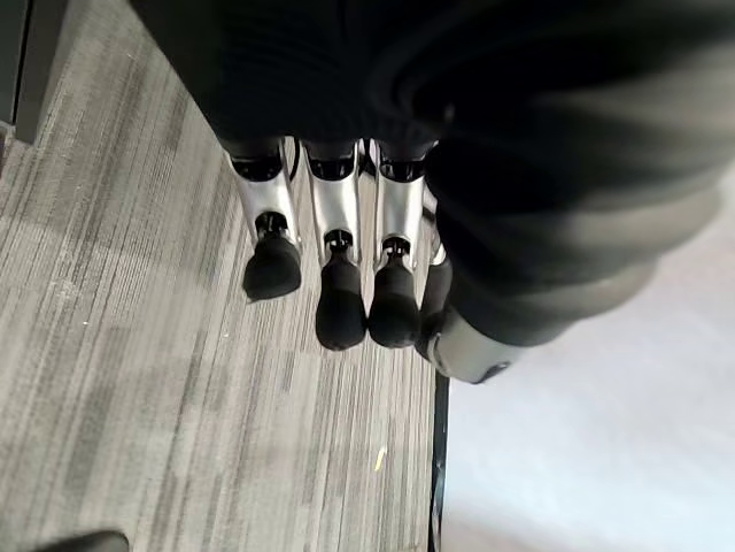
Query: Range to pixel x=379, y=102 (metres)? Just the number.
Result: 0.074
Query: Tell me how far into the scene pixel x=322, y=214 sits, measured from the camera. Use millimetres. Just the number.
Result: 141
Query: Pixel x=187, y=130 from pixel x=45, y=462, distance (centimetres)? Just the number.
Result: 55.9
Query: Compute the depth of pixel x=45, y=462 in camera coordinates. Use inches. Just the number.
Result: 17.8
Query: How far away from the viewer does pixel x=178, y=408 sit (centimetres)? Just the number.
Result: 58.1
